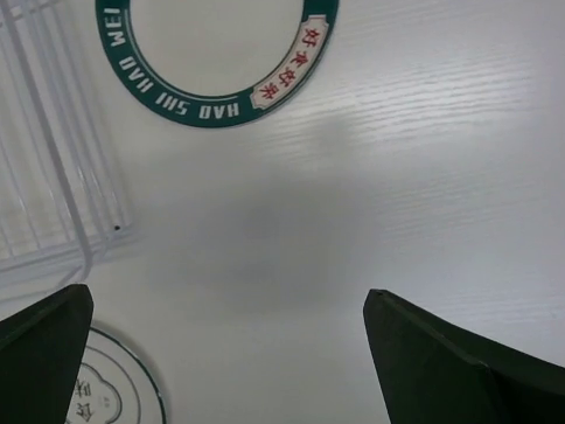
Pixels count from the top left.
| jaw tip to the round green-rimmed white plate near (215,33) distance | 265 millimetres |
